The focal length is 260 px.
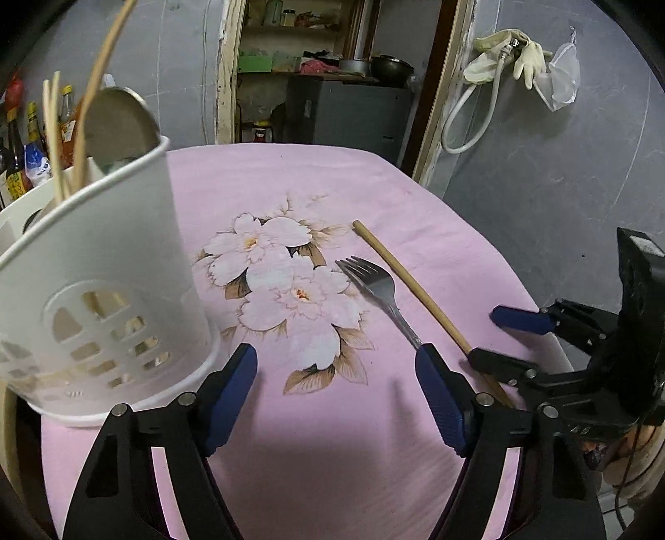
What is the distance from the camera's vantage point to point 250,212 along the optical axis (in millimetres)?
253

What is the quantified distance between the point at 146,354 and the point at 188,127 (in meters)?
0.686

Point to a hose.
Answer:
(499, 62)

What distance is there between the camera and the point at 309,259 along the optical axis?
0.218 meters

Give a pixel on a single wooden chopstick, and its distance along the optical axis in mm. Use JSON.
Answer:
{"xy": [416, 287], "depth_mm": 208}

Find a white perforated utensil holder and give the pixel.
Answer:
(96, 287)

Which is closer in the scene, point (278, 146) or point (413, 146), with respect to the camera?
point (278, 146)

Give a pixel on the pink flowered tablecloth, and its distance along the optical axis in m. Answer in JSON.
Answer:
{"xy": [316, 175], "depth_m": 0.338}

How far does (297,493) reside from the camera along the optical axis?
3.76 inches

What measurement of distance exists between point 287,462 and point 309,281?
0.132 m

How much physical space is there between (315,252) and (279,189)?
0.118 meters

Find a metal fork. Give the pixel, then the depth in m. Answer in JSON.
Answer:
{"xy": [376, 291], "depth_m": 0.192}

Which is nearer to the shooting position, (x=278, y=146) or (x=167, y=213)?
(x=167, y=213)

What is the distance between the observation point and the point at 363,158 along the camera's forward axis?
0.426 metres

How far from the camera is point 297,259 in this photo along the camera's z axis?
0.214 meters

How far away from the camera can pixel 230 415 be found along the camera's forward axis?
0.080 m

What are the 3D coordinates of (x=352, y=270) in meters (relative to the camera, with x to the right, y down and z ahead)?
(0.016, -0.008, 0.215)

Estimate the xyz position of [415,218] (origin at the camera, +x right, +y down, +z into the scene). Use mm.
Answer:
(99, -75, 292)

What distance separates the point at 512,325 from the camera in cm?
17.9

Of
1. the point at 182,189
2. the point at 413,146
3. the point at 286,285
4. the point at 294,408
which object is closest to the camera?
the point at 294,408

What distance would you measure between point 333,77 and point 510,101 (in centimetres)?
71.1

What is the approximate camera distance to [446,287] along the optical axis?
217 mm
